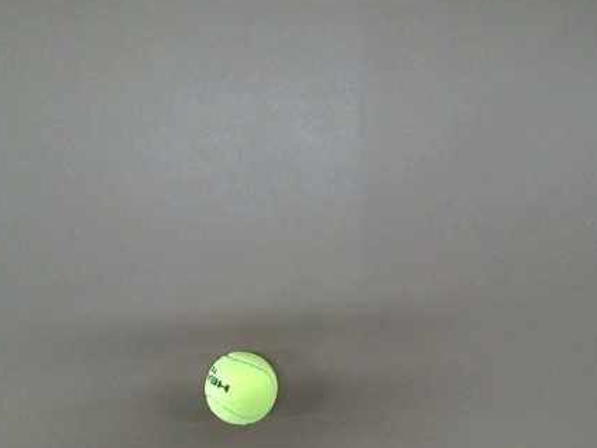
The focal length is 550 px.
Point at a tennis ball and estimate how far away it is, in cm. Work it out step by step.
Pixel: (242, 383)
Endpoints: (205, 388), (277, 388)
Apparent span = 277 - 205 = 72 px
True span ≈ 6.4 cm
Distance from the camera = focal length × true span / apparent span = 550 × 6.4 / 72 = 48.9 cm
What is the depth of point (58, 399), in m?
0.532
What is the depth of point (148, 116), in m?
0.508
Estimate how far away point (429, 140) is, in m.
0.515
